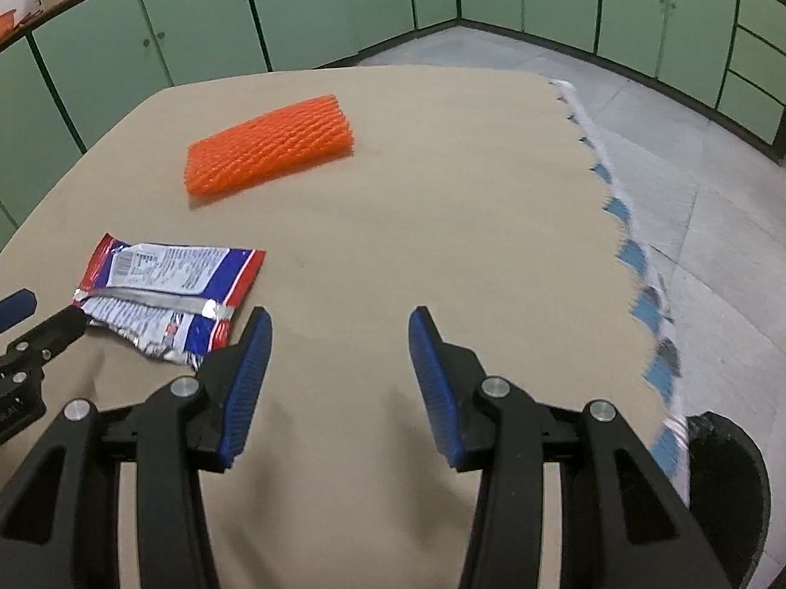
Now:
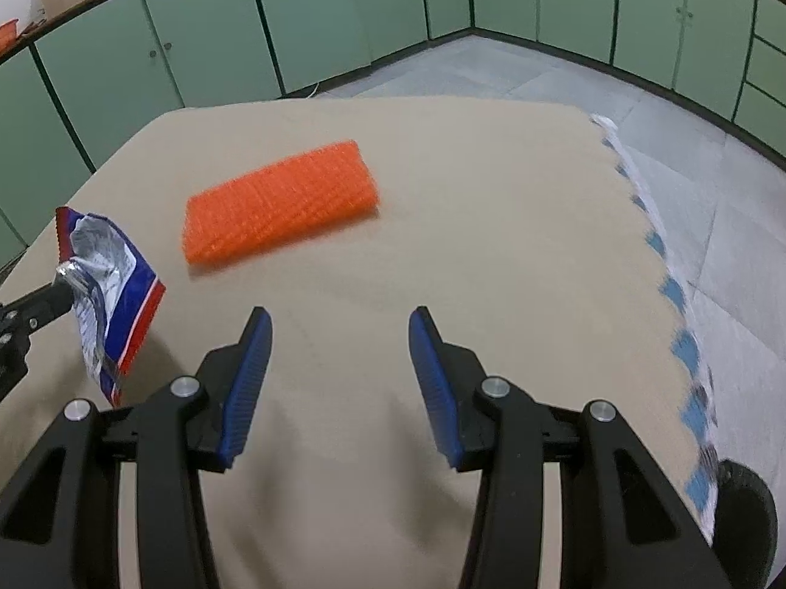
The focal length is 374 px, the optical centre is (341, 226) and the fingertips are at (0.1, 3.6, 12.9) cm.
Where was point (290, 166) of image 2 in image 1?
[278, 116]
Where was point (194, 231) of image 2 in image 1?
[195, 169]
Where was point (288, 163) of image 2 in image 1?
[276, 114]
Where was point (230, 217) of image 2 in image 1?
[226, 156]
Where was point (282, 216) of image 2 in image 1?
[271, 153]
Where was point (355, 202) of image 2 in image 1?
[333, 142]
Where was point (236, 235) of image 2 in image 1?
[231, 169]
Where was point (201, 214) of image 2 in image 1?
[200, 156]
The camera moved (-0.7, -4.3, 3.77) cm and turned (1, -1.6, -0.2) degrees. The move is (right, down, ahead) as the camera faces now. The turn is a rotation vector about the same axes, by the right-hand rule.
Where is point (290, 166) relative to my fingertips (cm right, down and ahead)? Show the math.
Same point in image 1: (278, 116)
Lens distortion: too large to triangulate
Depth: about 25.5 cm
Right of the camera = (x - centre x) * depth / focal length = (290 - 341) * 25.5 / 374 = -3.5 cm
Down from the camera = (y - centre y) * depth / focal length = (166 - 226) * 25.5 / 374 = -4.1 cm
Offset = (right, down, depth) - fingertips = (-3.5, -4.1, 25.5) - (0.1, 3.6, 12.9) = (-3.6, -7.7, 12.6) cm
Between the fingers? no
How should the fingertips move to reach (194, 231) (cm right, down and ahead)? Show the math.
Same point in image 1: (195, 169)
Lens distortion: too large to triangulate
Depth: about 23.4 cm
Right of the camera: about -9.7 cm
Down from the camera: about 0.4 cm
Offset = (right, down, depth) - fingertips = (-9.7, 0.4, 23.4) - (0.1, 3.6, 12.9) = (-9.8, -3.2, 10.5) cm
Between the fingers? no
